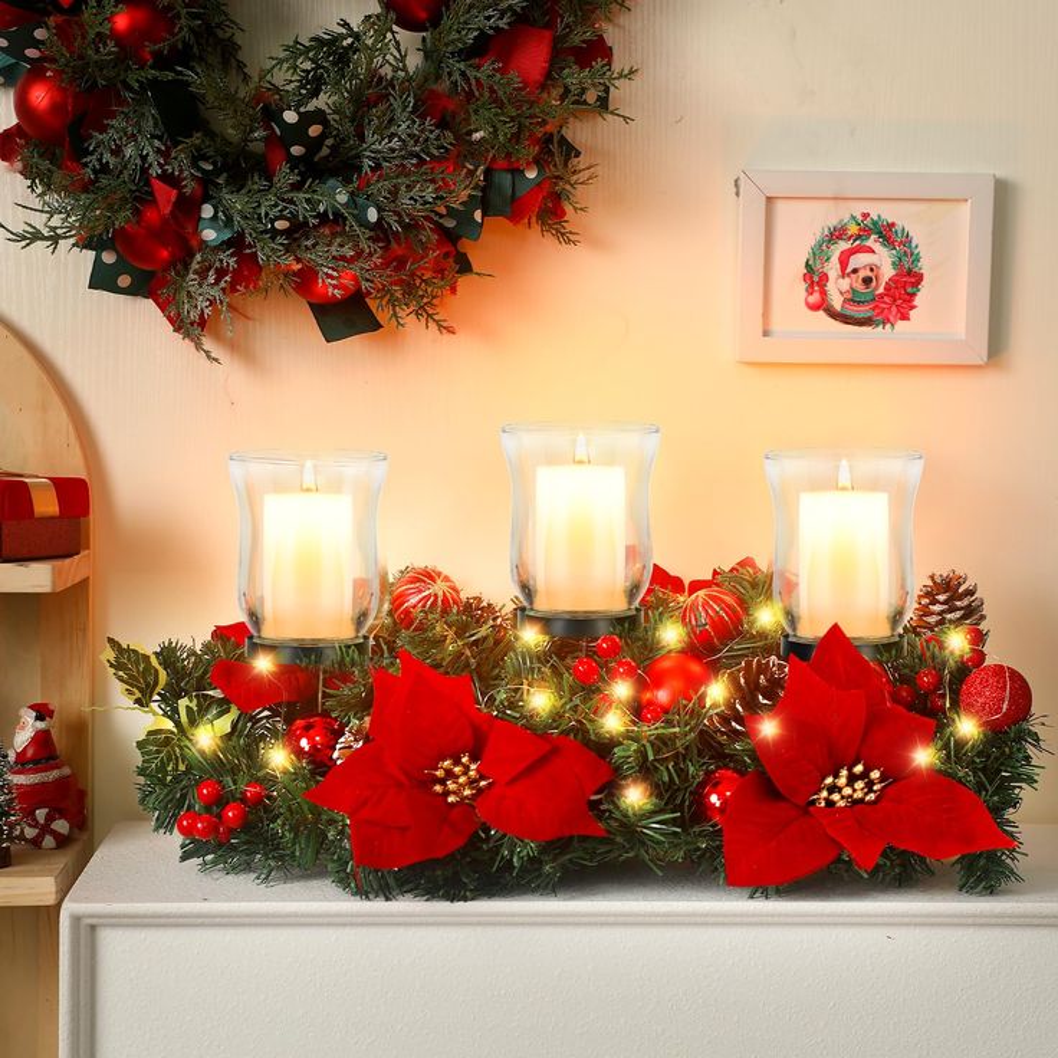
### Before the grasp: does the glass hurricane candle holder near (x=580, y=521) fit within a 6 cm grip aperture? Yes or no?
no

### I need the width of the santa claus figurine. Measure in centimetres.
Around 4.3 cm, I'd say.

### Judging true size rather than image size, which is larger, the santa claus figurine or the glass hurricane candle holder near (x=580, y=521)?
That would be the glass hurricane candle holder.

